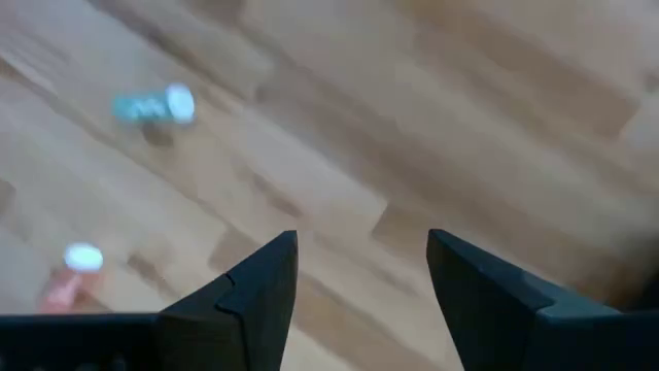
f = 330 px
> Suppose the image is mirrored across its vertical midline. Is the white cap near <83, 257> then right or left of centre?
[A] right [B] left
A
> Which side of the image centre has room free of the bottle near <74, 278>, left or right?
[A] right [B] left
A
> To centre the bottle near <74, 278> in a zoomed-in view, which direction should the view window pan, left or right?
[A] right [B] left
B
